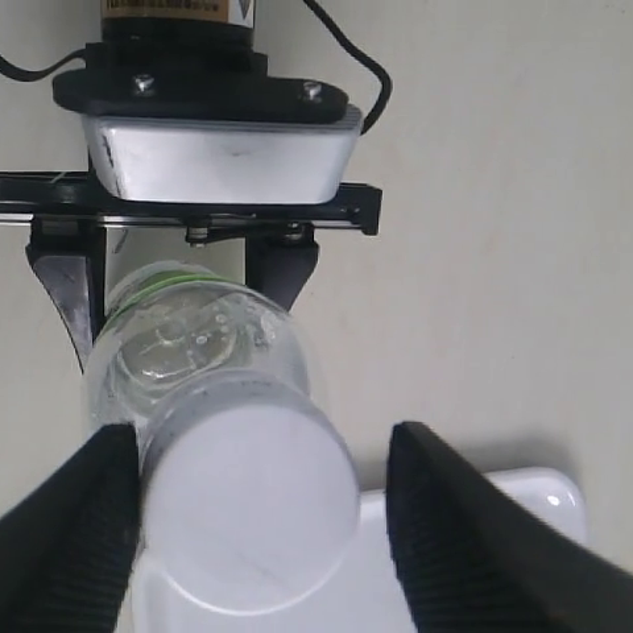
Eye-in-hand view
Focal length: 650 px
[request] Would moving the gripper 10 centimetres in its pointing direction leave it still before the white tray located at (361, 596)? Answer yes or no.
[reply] yes
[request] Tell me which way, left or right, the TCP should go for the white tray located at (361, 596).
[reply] Right, as far as I can tell.
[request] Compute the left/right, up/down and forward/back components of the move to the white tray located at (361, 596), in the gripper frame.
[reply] Shift 5.8 centimetres right, 21.6 centimetres down and 18.2 centimetres forward.
